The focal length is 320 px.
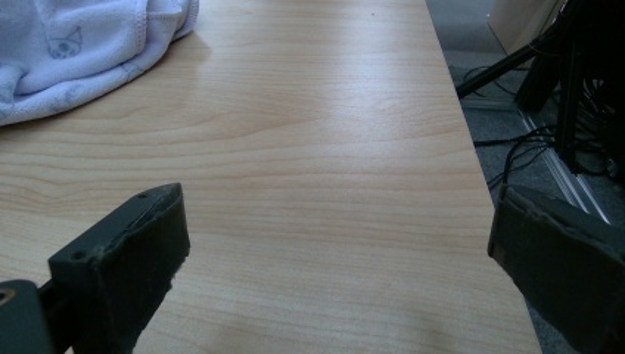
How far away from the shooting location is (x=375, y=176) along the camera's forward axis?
6.42 inches

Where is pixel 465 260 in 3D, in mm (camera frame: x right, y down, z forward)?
(63, 34, 131)

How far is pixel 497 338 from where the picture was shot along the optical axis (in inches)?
4.36

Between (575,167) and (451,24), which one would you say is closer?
(575,167)

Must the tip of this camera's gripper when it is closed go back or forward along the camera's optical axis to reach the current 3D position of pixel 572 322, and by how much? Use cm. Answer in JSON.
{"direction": "back", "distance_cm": 4.5}

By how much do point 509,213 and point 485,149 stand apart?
1.387 meters

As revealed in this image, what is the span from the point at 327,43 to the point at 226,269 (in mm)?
205

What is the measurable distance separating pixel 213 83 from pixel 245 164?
87mm

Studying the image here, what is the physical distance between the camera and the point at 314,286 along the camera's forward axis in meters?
0.124

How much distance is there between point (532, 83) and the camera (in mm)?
1369

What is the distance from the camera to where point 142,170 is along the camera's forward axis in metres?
0.165

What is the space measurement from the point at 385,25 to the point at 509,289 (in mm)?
243

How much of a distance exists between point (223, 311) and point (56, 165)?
0.127 meters

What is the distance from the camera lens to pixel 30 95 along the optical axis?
0.676 feet

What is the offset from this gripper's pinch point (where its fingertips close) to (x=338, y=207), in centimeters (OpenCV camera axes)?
(0.4, 0.5, 3.7)

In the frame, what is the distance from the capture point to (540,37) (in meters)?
1.192

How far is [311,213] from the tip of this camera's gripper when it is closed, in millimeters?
37

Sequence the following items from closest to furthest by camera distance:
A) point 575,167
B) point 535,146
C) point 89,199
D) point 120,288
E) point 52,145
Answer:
point 120,288, point 89,199, point 52,145, point 575,167, point 535,146

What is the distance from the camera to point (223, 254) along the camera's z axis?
133mm

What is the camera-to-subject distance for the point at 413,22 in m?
0.290

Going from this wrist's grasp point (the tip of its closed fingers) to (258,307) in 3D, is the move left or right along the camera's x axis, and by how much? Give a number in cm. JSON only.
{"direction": "left", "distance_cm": 2.8}

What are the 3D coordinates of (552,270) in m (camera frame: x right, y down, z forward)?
(0.054, 0.021, 0.072)

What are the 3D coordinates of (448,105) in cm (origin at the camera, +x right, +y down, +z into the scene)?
(8.8, -4.6, 20.4)

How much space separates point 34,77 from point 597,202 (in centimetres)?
146.8

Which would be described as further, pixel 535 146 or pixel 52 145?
pixel 535 146

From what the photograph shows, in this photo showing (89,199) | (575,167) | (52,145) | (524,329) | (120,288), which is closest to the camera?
(120,288)

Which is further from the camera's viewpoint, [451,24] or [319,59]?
[451,24]
